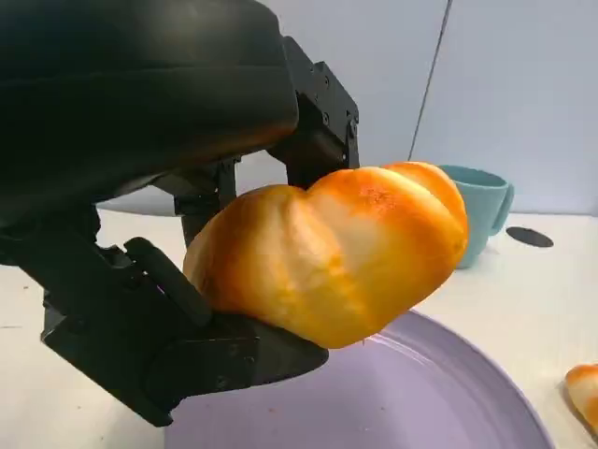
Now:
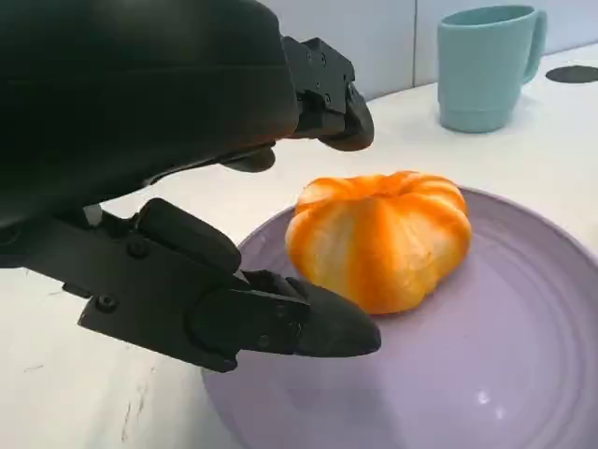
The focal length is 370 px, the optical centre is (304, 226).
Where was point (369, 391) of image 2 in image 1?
out of view
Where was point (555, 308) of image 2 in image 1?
out of view
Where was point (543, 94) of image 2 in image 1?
[503, 248]
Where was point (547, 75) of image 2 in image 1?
[508, 230]
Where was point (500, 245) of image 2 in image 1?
[455, 380]
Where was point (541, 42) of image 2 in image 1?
[508, 205]
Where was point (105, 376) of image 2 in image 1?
[46, 432]
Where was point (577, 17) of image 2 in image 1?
[536, 191]
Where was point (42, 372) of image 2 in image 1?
out of view
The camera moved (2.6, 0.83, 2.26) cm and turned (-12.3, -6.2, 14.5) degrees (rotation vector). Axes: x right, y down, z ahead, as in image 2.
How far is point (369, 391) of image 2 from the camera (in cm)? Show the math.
Match in image 1: out of view, so can't triangulate
Depth ≈ 18.1 cm
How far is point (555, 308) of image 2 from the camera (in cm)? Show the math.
Match in image 1: out of view, so can't triangulate
Depth ≈ 19.7 cm
